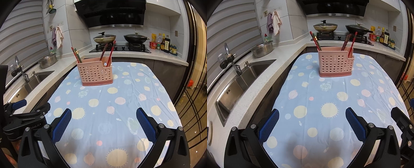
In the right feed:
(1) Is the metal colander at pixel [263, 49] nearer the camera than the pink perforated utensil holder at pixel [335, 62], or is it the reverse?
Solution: The pink perforated utensil holder
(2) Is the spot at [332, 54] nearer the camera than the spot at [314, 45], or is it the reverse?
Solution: The spot at [332, 54]
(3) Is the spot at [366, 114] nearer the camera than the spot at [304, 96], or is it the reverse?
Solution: The spot at [366, 114]
